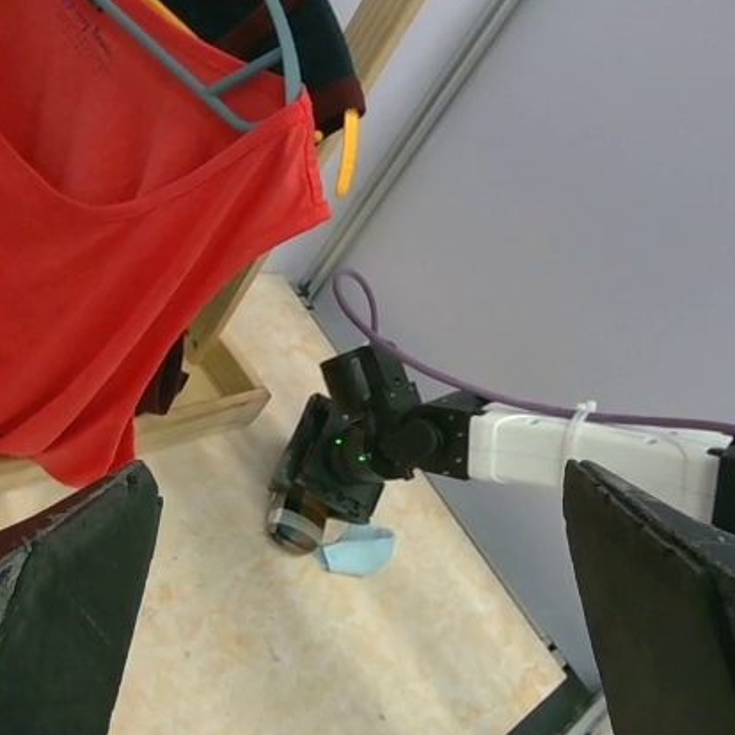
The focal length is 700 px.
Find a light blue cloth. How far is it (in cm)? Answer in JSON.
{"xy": [361, 553], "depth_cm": 75.7}
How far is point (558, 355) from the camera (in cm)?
88.8
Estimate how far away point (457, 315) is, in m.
0.982
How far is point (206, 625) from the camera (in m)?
0.626
